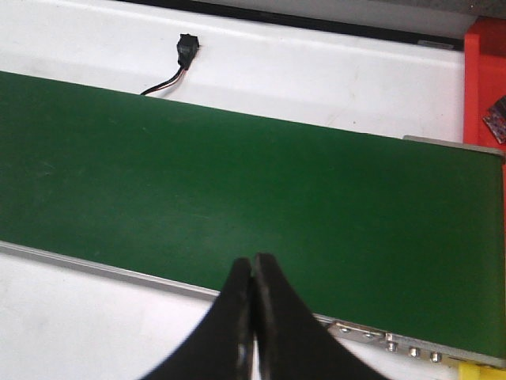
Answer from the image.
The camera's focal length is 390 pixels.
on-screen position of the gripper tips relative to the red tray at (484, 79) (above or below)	below
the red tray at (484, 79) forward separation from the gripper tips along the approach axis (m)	0.330
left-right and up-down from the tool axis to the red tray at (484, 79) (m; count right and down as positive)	(0.241, -0.026)
